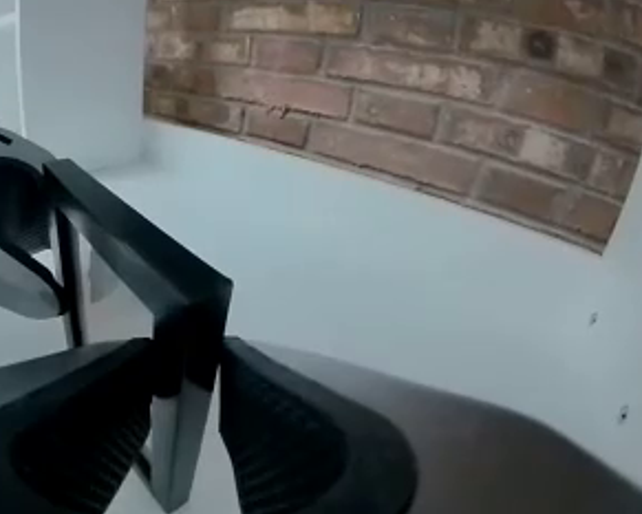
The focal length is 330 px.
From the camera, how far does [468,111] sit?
0.427m

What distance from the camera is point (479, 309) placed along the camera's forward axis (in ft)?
1.260

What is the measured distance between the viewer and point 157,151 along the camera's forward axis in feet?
1.693

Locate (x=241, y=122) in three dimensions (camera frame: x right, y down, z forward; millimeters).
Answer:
(-127, -232, 538)

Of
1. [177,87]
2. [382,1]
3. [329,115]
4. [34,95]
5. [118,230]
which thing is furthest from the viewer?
[177,87]

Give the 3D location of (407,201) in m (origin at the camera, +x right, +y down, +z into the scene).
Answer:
(0.104, -0.063, 0.418)

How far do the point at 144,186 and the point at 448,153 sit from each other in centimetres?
44.0

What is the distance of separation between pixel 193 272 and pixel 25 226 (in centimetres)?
16.4

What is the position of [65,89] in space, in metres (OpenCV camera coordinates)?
(-0.349, -0.233, 0.331)

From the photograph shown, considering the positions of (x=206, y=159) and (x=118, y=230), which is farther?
(x=206, y=159)

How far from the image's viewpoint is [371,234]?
44.3 centimetres

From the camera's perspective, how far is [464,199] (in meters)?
0.479

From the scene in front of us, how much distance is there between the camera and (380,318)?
33.8cm

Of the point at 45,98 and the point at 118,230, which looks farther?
the point at 45,98

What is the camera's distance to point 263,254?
14.91 inches

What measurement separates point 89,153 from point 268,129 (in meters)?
0.306

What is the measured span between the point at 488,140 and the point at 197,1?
1.704ft

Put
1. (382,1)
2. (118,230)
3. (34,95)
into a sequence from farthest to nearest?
1. (382,1)
2. (34,95)
3. (118,230)

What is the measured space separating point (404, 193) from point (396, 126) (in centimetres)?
11.3

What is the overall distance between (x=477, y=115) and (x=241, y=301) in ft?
1.223

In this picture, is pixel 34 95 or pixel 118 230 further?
pixel 34 95

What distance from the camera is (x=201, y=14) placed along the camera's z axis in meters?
0.464

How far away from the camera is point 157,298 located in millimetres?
92
